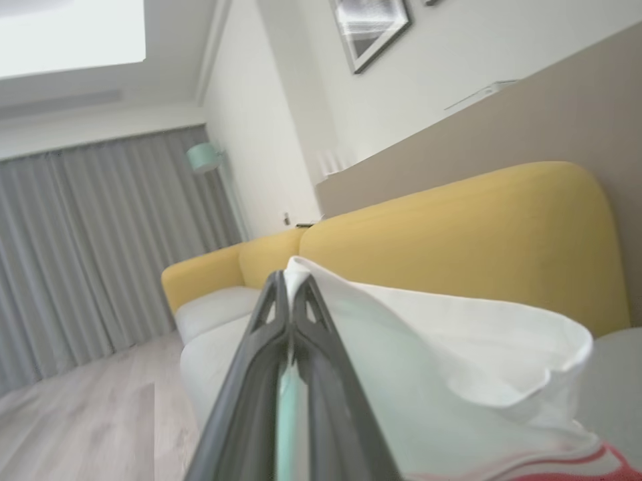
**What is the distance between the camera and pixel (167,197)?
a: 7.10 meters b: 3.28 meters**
b

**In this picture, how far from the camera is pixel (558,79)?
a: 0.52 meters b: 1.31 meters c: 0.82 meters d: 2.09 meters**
c

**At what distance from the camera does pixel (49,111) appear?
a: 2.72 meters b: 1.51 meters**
a

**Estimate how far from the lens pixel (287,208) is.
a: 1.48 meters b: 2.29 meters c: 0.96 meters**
b

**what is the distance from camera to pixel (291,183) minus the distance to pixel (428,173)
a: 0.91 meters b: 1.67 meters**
a

